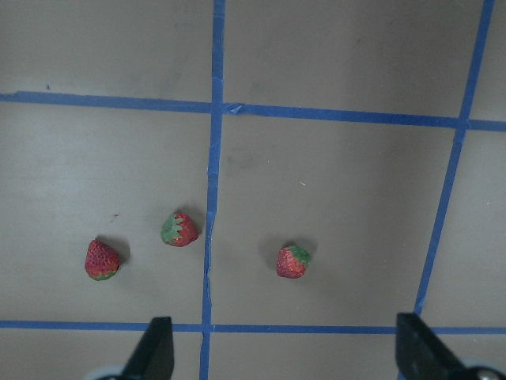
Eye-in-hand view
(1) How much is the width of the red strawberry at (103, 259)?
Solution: 1.2 in
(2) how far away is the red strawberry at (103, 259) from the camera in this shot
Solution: 13.6 in
